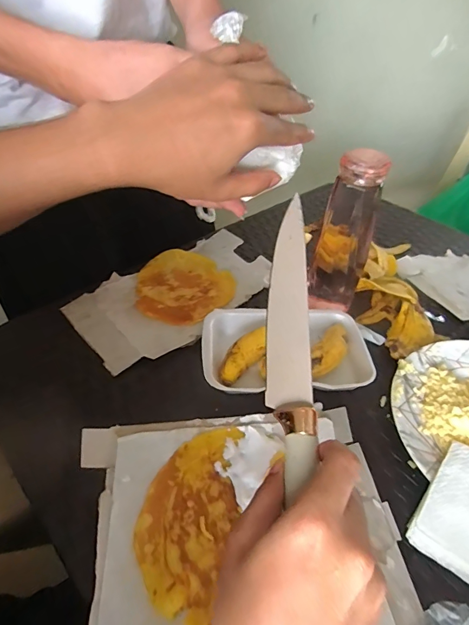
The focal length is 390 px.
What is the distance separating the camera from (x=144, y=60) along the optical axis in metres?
0.29

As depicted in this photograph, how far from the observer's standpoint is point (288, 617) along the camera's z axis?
0.559 ft

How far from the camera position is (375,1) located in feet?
3.76

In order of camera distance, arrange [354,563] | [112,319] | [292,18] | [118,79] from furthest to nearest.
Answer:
[292,18] → [112,319] → [118,79] → [354,563]

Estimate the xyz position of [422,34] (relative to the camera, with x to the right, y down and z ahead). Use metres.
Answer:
(0.608, -0.900, 1.272)

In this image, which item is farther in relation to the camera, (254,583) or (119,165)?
(119,165)

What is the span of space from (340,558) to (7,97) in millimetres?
471

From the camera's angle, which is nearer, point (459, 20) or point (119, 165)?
point (119, 165)

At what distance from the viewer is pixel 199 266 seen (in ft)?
1.83

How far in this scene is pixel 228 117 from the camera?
255 mm

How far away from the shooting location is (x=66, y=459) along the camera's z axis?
0.35m

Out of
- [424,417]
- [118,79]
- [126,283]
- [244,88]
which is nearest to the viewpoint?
[244,88]

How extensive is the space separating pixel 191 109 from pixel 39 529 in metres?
0.66

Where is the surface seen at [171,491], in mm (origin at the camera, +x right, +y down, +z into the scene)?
(-52, 149, 326)

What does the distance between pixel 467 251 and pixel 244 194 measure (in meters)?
0.48

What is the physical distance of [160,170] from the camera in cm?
26.2

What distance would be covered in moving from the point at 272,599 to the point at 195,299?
1.209 ft

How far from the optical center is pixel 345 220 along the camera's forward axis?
0.44 m

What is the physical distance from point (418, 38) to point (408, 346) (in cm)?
130.1

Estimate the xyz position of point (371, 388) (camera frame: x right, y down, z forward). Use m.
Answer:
(0.147, 0.082, 0.421)

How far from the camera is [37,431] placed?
0.37m

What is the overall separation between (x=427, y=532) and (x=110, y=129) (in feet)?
1.19

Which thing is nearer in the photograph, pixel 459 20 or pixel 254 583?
pixel 254 583
